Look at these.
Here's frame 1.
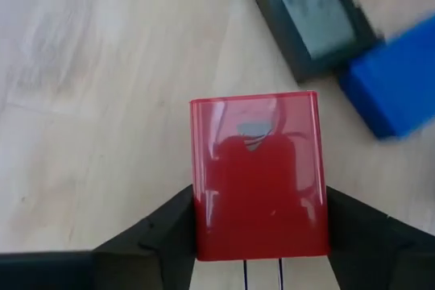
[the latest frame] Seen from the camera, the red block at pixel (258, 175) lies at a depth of 0.088 m.
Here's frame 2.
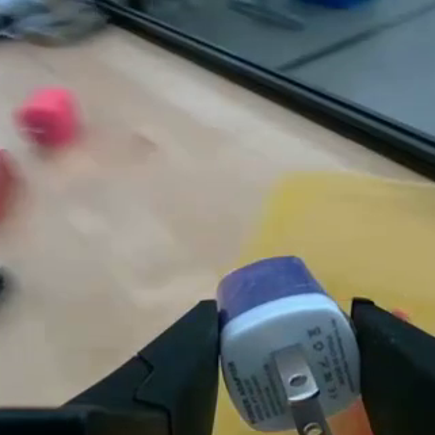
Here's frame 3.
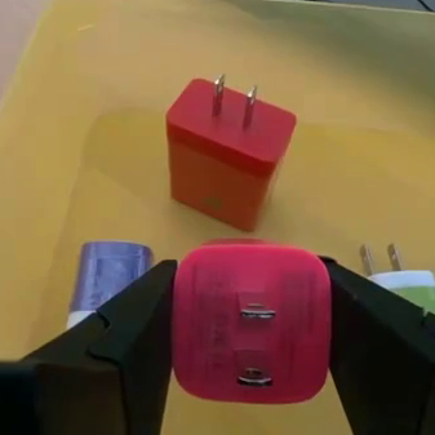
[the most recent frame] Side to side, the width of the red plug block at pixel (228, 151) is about 0.044 m.
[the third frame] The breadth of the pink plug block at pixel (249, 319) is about 0.033 m.
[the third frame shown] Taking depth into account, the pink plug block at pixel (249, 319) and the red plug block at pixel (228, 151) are 0.080 m apart.
